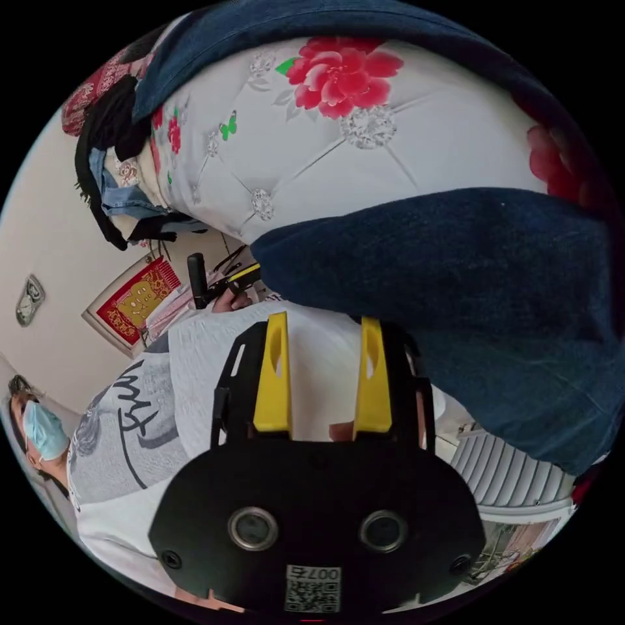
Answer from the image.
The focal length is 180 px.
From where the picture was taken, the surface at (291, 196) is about 15.7 cm away.
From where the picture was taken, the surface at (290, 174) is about 14.1 cm away.
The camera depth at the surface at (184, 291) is 112.7 cm.
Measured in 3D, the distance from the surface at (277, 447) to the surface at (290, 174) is 20.0 cm.
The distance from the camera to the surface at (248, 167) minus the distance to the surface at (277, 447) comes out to 11.0 cm.
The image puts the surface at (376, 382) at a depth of 7.4 cm.
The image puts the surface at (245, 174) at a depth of 16.6 cm.
